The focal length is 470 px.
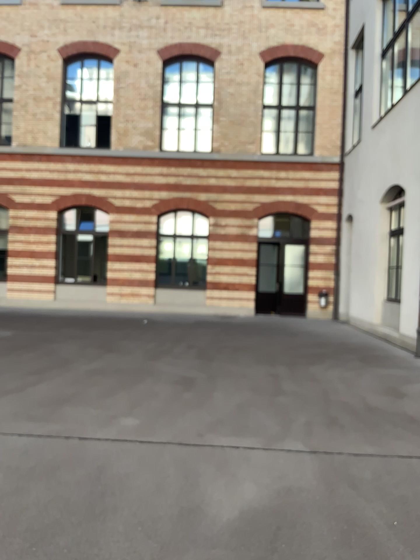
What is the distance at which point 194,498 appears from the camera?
279 centimetres

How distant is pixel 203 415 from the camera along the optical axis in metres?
4.33

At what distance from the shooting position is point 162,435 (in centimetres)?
378

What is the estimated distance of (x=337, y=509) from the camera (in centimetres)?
273

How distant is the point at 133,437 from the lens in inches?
145

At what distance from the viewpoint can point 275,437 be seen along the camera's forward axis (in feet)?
12.6

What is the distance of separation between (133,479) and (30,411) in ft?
5.15

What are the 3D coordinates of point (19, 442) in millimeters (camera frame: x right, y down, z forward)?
(-1411, 1207, 3498)

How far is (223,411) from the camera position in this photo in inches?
176

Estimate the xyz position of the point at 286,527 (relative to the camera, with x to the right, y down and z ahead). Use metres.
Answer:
(0.40, 1.33, 2.54)

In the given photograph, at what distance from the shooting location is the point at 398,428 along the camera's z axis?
13.7 ft

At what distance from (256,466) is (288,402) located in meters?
1.60

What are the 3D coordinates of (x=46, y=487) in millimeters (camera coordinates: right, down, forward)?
(-987, 1253, 2836)

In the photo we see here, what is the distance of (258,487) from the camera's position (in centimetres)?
296
